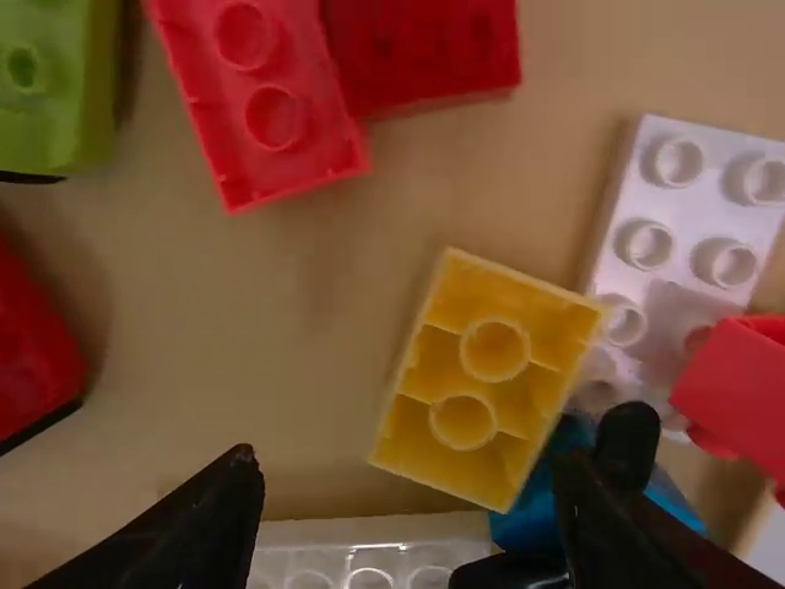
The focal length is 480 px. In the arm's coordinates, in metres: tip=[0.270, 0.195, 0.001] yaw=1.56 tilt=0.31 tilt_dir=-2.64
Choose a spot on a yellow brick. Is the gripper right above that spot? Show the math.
Yellow brick: pixel (493, 351)
Spot straight below the gripper: (410, 454)
Gap right in the picture: about 0.017 m
Gap up in the picture: about 0.022 m
Picture right, in the arm's axes = (cos(yaw), sin(yaw)) = (cos(1.56), sin(1.56)) = (0.011, 1.000)
Picture up, in the arm's axes = (-sin(yaw), cos(yaw)) = (-1.000, 0.011)
Move = gap right * picture right + gap up * picture up = 0.017 * (0.011, 1.000) + 0.022 * (-1.000, 0.011) = (-0.022, 0.017) m
New position = tip + move = (0.270, 0.195) + (-0.022, 0.017) = (0.248, 0.212) m
Distance to move = sqrt((-0.022)^2 + 0.017^2) = 0.028 m
Lined up (within 0.02 m)? 0.028 >= 0.02, so no
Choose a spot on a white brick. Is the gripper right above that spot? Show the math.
White brick: pixel (675, 220)
Spot straight below the gripper: (410, 454)
Gap right in the picture: about 0.052 m
Gap up in the picture: about 0.049 m
Picture right, in the arm's axes = (cos(yaw), sin(yaw)) = (cos(1.56), sin(1.56)) = (0.011, 1.000)
Picture up, in the arm's axes = (-sin(yaw), cos(yaw)) = (-1.000, 0.011)
Move = gap right * picture right + gap up * picture up = 0.052 * (0.011, 1.000) + 0.049 * (-1.000, 0.011) = (-0.048, 0.053) m
New position = tip + move = (0.270, 0.195) + (-0.048, 0.053) = (0.222, 0.248) m
Distance to move = sqrt((-0.048)^2 + 0.053^2) = 0.072 m
Lined up (within 0.02 m)? 0.072 >= 0.02, so no
